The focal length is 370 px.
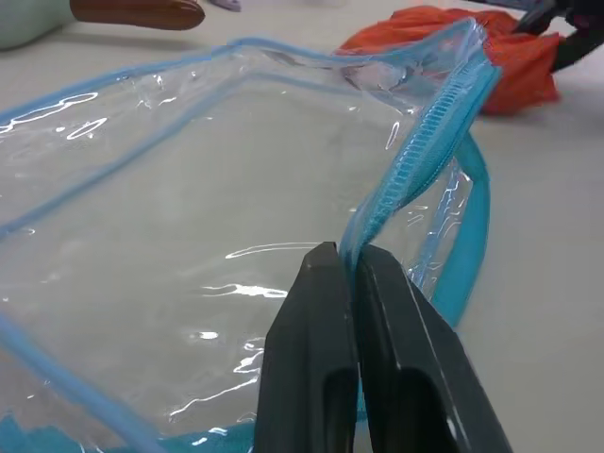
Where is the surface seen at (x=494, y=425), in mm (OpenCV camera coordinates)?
(28, 29, 54)

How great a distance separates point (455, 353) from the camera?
0.061 meters

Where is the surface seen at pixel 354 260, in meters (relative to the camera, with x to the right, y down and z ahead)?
(0.011, 0.007, 0.080)

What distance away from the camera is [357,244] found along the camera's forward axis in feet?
0.270

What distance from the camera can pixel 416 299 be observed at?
6.9cm

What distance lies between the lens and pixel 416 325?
6.3cm

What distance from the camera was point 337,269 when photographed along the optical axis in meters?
0.075

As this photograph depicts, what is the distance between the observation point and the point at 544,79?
0.877 ft

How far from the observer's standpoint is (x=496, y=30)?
11.61 inches

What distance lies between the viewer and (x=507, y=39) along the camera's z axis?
0.280 meters

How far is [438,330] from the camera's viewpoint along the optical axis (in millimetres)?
64

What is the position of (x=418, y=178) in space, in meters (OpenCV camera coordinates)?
(0.028, -0.012, 0.088)
